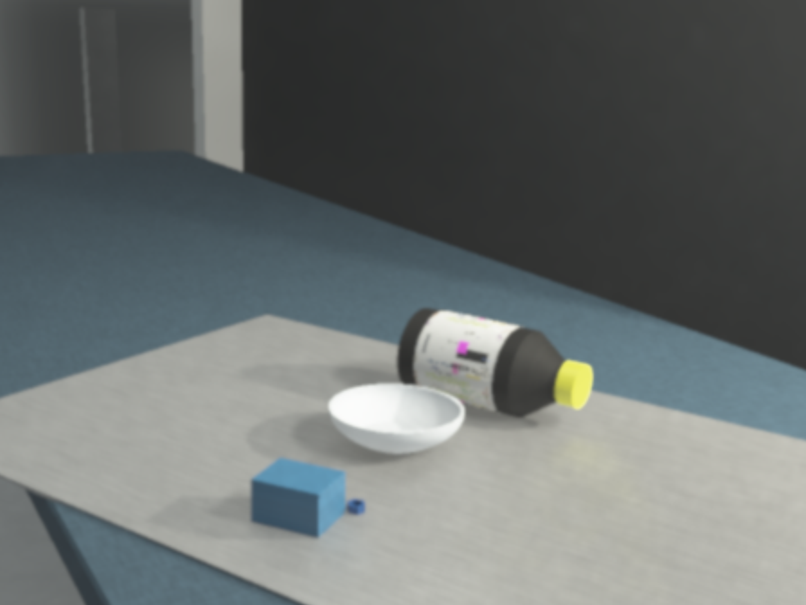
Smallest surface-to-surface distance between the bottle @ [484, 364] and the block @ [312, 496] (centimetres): 17.1
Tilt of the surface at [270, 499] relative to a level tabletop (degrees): 90
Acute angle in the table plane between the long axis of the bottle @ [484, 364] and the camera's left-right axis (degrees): 33
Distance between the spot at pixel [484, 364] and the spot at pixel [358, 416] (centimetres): 9.3
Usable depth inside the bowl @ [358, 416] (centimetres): 2.0
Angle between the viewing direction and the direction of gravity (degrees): 75
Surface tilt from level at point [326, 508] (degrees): 90
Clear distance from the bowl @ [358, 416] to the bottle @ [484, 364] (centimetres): 2.5
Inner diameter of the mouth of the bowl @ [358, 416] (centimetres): 8.4
